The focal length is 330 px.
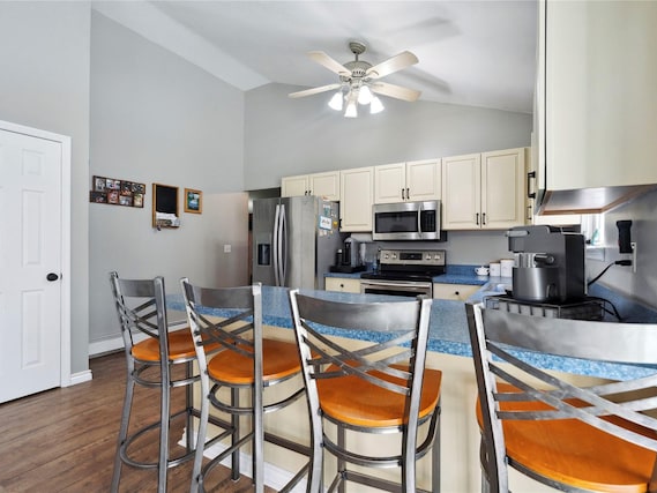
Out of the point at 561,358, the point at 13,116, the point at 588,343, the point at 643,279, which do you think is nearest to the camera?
the point at 588,343

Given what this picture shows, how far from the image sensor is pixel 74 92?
301 centimetres

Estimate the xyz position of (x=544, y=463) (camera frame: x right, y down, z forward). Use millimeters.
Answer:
(464, 467, 713)

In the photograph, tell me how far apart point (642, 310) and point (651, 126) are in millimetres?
690

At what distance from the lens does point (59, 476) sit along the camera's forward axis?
1.77 metres

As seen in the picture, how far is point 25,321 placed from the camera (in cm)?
267

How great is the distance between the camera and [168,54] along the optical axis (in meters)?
4.36

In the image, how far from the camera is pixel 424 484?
4.37 feet

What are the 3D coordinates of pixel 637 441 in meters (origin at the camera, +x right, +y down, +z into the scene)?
(0.56, 0.36, 0.60)

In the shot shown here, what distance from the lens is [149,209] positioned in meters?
4.17

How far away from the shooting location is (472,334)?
72 centimetres

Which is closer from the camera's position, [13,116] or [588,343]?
[588,343]

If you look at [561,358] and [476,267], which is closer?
[561,358]

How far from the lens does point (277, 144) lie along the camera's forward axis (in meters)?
5.11

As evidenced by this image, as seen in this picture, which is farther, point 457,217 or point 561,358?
point 457,217

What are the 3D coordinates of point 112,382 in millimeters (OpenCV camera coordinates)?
(-1916, 1210, 2993)

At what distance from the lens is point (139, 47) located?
13.3 feet

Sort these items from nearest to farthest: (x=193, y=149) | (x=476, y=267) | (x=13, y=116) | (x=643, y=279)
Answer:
(x=643, y=279), (x=13, y=116), (x=476, y=267), (x=193, y=149)

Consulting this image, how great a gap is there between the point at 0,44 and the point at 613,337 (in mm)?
4026

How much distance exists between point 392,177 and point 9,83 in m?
3.48

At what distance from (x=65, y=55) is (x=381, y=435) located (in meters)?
3.85

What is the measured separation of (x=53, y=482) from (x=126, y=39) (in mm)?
4320

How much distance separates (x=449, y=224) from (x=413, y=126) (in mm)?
1347
